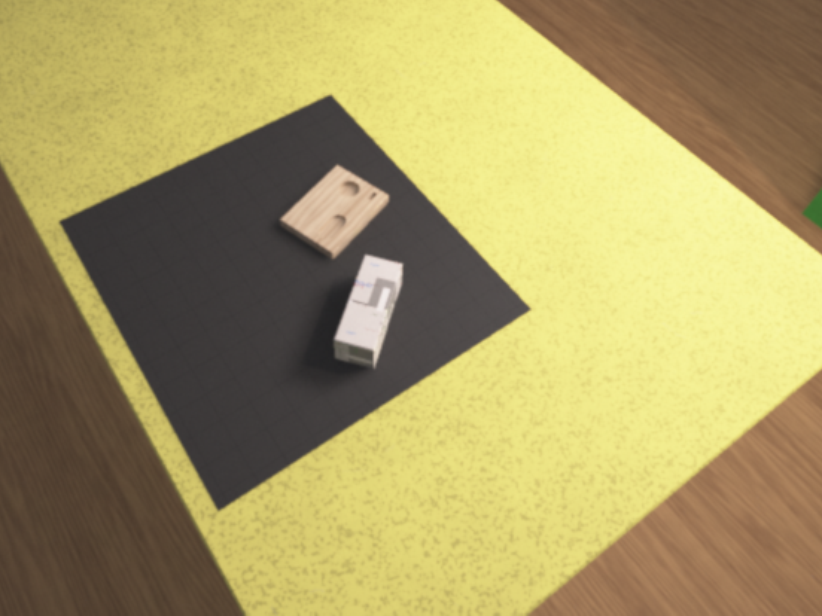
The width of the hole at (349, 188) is 2.0 centimeters.
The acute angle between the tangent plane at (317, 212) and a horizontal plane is 0 deg.
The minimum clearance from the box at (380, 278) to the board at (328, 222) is 3.3 centimeters.
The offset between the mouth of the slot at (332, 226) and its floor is 0.5 centimeters.
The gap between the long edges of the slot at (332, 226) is 1.5 centimeters.
